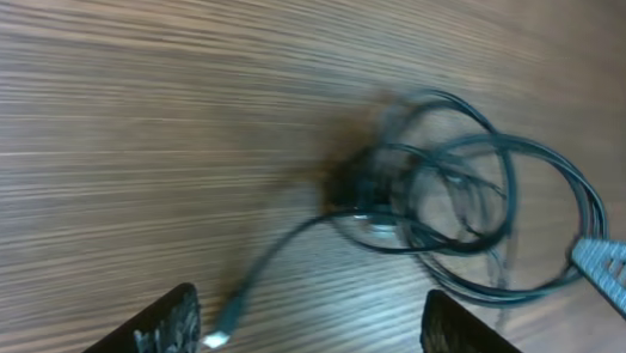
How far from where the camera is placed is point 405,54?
0.818ft

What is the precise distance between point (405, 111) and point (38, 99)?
0.20m

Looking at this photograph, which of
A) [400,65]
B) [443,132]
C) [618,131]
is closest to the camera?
[400,65]

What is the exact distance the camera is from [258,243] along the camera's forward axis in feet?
0.72

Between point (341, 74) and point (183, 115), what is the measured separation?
9.4 centimetres

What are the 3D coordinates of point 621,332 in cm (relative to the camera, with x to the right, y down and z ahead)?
(49.6, 24.9, 61.6)

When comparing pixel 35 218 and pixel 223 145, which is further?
pixel 223 145

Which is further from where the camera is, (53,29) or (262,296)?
(262,296)

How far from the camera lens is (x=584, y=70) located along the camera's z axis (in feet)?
1.25

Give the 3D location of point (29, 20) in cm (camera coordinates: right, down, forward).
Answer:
(-10.7, -5.9, 14.5)

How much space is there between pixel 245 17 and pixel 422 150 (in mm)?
153

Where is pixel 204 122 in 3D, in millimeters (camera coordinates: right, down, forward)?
(-52, -26, 189)

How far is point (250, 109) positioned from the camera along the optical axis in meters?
0.20

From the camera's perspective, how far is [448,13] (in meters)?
0.26

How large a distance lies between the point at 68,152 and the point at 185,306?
0.366 feet

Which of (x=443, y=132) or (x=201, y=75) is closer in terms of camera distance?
(x=201, y=75)

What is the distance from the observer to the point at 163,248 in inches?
7.49

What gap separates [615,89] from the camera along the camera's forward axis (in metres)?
0.43

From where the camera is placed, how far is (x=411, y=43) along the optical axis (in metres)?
0.25

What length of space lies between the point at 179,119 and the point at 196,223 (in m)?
0.05

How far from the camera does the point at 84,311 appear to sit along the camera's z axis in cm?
17.7

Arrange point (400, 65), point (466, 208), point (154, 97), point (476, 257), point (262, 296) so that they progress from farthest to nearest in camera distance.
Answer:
point (476, 257), point (466, 208), point (400, 65), point (262, 296), point (154, 97)

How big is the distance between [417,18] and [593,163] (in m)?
0.33
